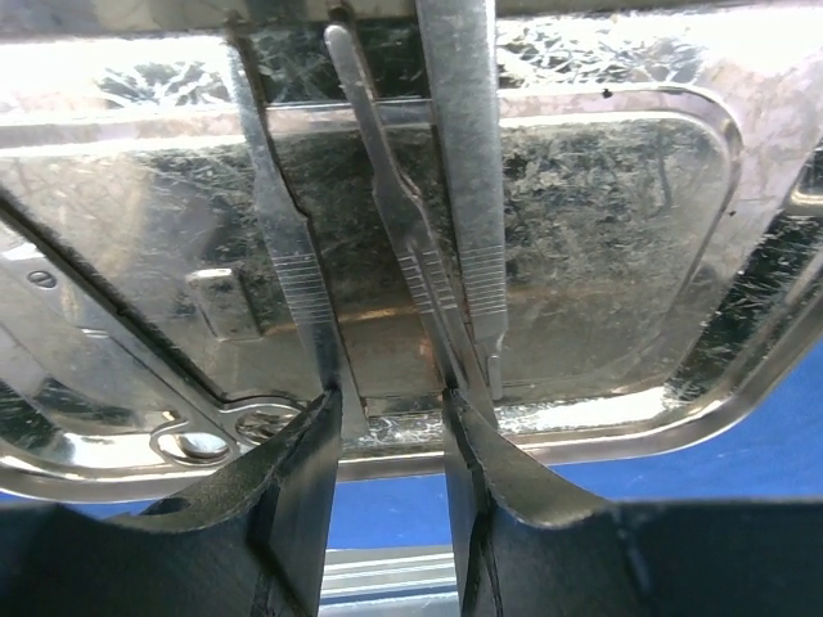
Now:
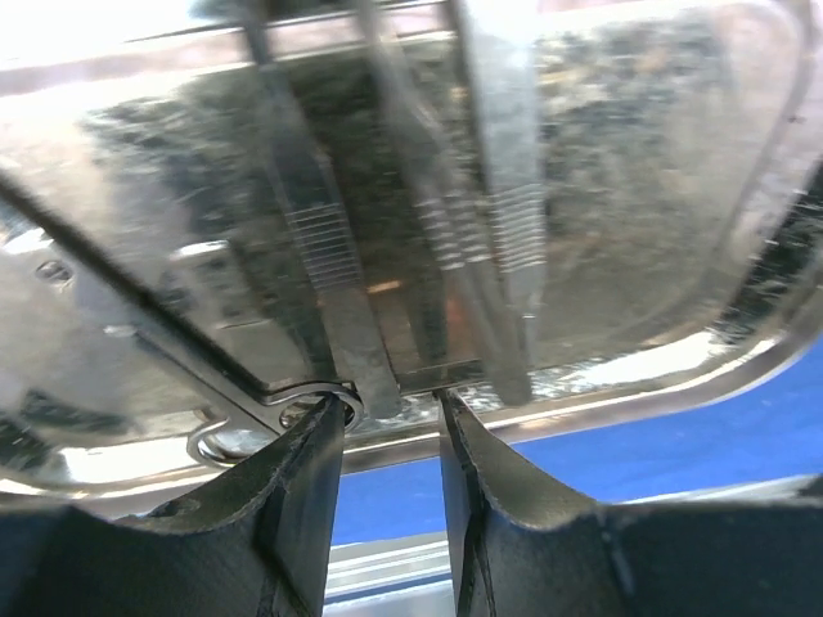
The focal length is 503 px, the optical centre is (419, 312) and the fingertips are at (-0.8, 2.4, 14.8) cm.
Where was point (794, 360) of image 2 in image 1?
[741, 420]
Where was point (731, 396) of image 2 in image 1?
[685, 448]
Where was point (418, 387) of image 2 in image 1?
[387, 411]
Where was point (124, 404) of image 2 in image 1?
[127, 398]
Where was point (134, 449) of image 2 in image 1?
[127, 440]
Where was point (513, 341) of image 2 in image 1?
[480, 378]
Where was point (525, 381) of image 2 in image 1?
[492, 414]
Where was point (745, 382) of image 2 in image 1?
[698, 436]
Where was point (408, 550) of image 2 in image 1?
[384, 562]
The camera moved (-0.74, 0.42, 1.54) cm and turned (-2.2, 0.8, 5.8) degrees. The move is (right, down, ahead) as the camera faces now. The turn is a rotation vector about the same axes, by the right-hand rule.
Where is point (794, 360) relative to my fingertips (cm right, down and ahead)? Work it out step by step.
Same point in image 1: (741, 420)
Lens distortion: small
With the camera's turn undone = (741, 420) rotated by (2.2, -0.8, -5.8) degrees = (737, 367)
Parallax in x = 737 - 794 = -57 px
Pixels from centre = 737 - 419 = 318 px
Depth = (focal length * move right - pixels from centre * move ahead) / parallax = (503 * (-0.74) - 318 * 1.54) / (-57) = (-372.22 - 489.72) / (-57) = -861.94 / (-57) = 15.1 cm
Right of the camera: about 11.4 cm
Down from the camera: about 1.5 cm
From the fingertips = (right, down, depth) - fingertips = (11.4, 1.5, 15.1) - (-0.8, 2.4, 14.8) = (12.2, -0.9, 0.3) cm
Would closing now pinch that exact spot? no
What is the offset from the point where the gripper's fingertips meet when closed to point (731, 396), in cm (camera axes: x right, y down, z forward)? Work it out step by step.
Same point in image 1: (685, 448)
Lens distortion: small
With the camera's turn undone = (685, 448) rotated by (2.2, -0.8, -5.8) degrees = (685, 400)
Parallax in x = 685 - 731 = -46 px
Pixels from centre = 685 - 419 = 266 px
Depth = (focal length * move right - pixels from centre * move ahead) / parallax = (503 * (-0.74) - 266 * 1.54) / (-46) = (-372.22 - 409.64) / (-46) = -781.86 / (-46) = 17.0 cm
Right of the camera: about 10.7 cm
Down from the camera: about 2.9 cm
From the fingertips = (right, down, depth) - fingertips = (10.7, 2.9, 17.0) - (-0.8, 2.4, 14.8) = (11.5, 0.5, 2.2) cm
Would closing now pinch that exact spot? no
